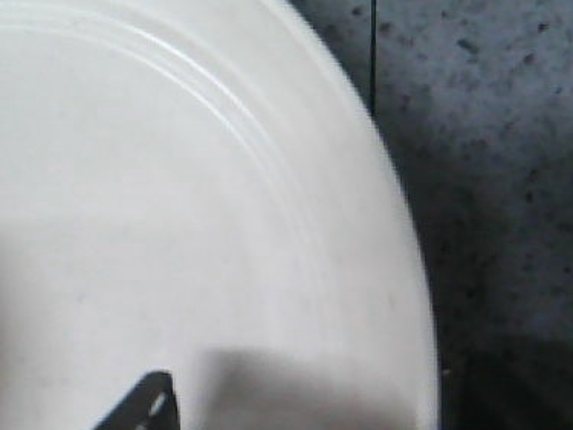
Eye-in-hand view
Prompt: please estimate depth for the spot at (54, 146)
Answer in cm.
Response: I'd estimate 15.9cm.

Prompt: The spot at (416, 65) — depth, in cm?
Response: That's 15.2cm.

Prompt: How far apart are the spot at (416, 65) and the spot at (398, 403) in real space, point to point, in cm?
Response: Looks like 7.2cm.

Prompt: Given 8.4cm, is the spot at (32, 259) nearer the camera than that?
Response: no

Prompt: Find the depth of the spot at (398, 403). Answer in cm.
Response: 11.2cm.

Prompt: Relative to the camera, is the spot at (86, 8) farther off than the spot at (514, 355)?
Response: yes

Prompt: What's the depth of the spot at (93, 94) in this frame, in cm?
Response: It's 15.9cm away.

